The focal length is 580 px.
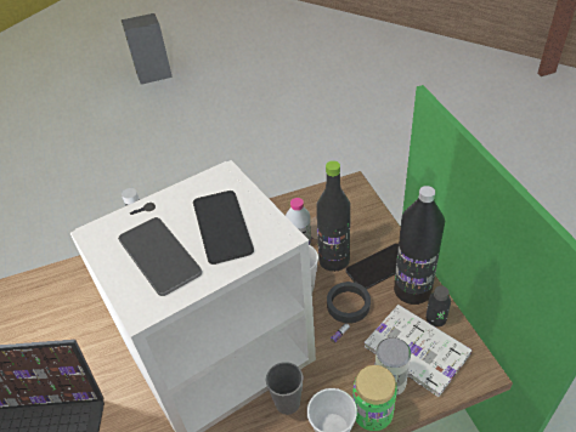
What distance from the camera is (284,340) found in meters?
1.239

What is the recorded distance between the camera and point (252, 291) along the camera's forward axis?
43.78 inches

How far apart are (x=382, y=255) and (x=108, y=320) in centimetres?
65.4

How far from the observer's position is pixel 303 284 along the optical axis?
3.352ft

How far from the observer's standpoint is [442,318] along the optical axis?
123.4cm

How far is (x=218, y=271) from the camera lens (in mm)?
920

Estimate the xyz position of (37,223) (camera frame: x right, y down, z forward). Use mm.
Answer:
(-1083, 36, 2565)

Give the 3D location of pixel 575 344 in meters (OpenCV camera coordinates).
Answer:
(0.600, 0.268, 1.177)

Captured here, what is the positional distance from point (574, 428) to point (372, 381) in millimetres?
1091

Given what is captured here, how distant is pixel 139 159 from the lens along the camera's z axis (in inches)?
111.57

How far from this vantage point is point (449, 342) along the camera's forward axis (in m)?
1.207

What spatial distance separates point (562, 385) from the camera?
1.267 meters

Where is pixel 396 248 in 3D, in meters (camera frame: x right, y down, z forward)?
(0.268, 0.080, 1.413)

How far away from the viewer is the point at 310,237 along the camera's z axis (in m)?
1.420

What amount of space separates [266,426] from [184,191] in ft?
1.585

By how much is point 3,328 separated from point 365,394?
84.2 centimetres
